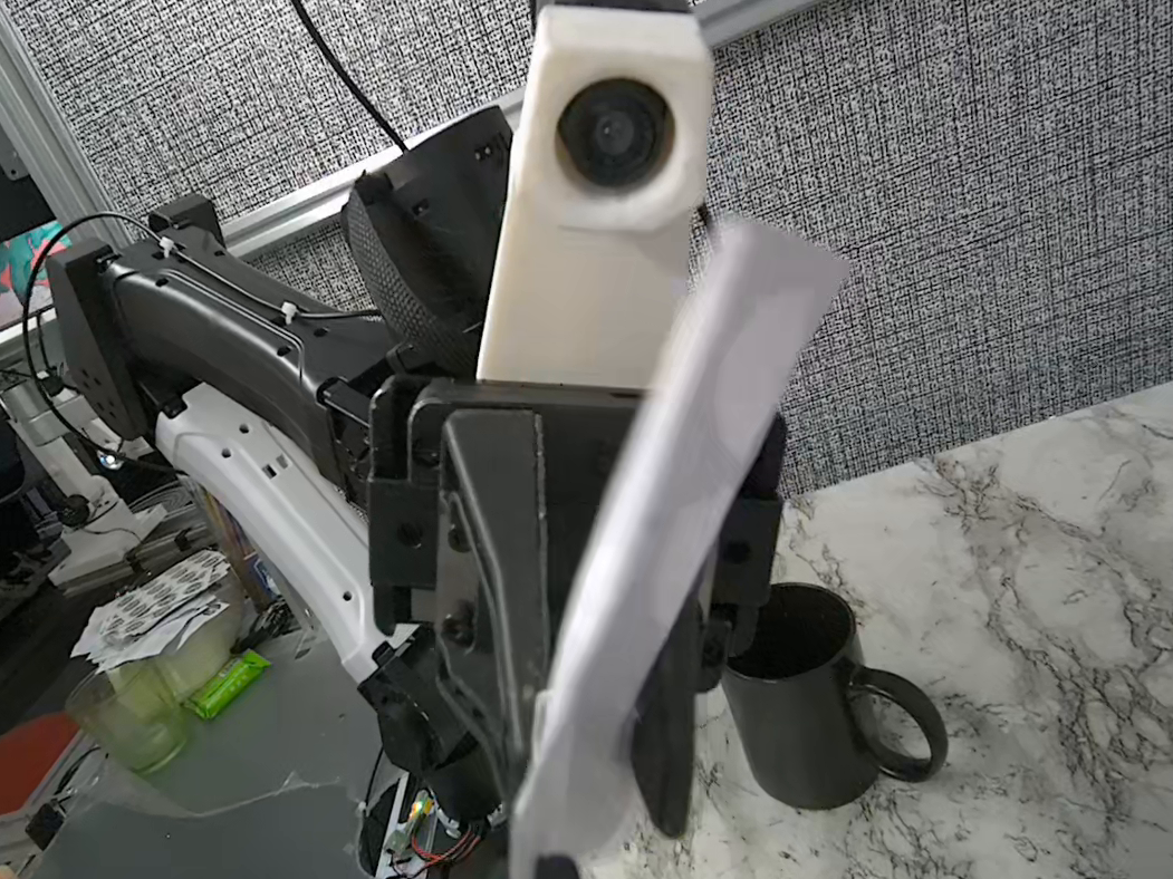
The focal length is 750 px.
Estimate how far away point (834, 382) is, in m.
0.766
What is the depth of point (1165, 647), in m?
0.456
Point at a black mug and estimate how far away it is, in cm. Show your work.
Position in the image: (813, 628)
Edges: (751, 768), (867, 667)
Span in pixels = sqrt((867 - 751)**2 + (768 - 667)**2) = 154 px
Actual span ~ 9.5 cm
Depth = focal length * actual span / span in pixels = 750 * 9.5 / 154 = 46.3 cm
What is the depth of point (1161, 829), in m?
0.375
